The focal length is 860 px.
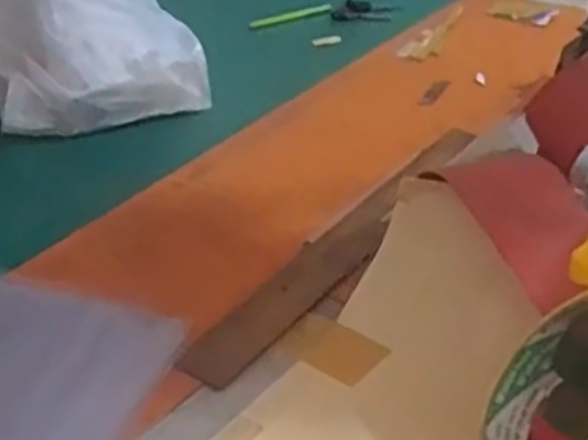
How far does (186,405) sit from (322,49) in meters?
0.74

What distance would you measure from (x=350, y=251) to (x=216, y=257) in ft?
0.38

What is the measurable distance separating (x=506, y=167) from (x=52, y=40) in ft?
1.72

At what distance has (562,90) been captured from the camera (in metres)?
0.73

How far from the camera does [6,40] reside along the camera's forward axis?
974 millimetres

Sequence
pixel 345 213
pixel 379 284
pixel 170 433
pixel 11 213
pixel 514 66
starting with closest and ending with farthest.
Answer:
pixel 170 433 < pixel 379 284 < pixel 345 213 < pixel 11 213 < pixel 514 66

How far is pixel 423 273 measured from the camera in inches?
25.39

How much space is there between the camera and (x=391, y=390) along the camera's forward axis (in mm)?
602

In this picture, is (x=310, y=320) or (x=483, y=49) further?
(x=483, y=49)

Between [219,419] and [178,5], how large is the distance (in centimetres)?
91.0

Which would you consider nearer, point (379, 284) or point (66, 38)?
point (379, 284)

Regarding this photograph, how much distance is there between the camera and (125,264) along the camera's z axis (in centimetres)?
70.7

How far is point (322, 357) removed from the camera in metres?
0.64

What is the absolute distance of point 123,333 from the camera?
0.65m

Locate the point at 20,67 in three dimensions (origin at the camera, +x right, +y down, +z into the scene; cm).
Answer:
(-30.3, -16.9, 93.9)

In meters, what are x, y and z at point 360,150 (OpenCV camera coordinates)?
(0.069, -0.071, 0.907)

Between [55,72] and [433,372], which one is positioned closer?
[433,372]

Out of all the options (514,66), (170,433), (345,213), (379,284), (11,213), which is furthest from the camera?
(514,66)

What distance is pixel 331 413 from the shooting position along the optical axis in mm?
587

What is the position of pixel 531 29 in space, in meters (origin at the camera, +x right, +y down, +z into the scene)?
(0.309, -0.249, 1.181)

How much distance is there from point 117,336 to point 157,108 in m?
0.38

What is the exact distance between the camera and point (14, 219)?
902 mm

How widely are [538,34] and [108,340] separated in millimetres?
770
